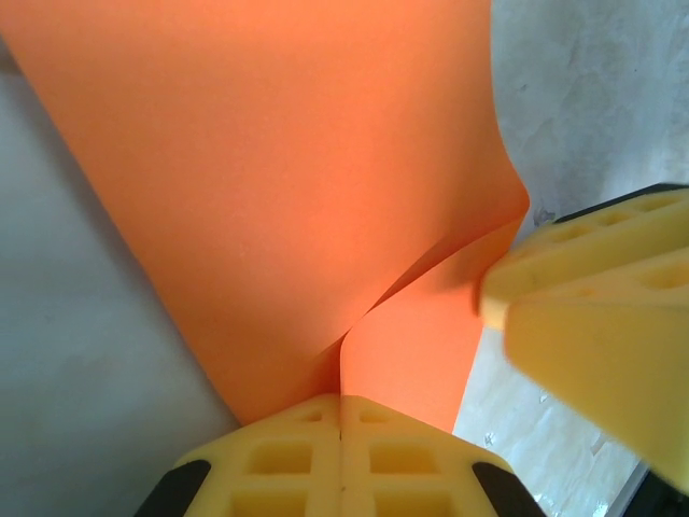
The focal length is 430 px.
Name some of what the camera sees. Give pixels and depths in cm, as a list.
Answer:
- paper [303,162]: 7.7 cm

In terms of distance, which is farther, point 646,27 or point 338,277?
point 646,27

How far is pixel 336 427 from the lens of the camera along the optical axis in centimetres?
7.5

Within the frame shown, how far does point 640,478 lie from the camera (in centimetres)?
30.0

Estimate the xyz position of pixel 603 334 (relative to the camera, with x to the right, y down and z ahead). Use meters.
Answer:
(0.043, 0.012, 0.067)

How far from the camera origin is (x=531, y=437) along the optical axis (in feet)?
0.555

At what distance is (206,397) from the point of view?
0.246 feet

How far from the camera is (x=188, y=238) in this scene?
0.067 meters

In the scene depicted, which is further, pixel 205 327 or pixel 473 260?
pixel 473 260

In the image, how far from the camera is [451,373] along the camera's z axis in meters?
0.121

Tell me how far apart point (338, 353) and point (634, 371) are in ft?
0.174

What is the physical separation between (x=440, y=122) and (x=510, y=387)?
99mm

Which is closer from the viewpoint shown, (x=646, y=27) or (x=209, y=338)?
(x=209, y=338)

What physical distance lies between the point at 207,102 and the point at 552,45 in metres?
0.114

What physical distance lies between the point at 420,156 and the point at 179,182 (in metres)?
0.056

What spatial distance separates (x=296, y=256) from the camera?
0.264 ft

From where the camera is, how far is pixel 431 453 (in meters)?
0.068

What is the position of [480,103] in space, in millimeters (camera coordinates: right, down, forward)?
(37, -41, 109)
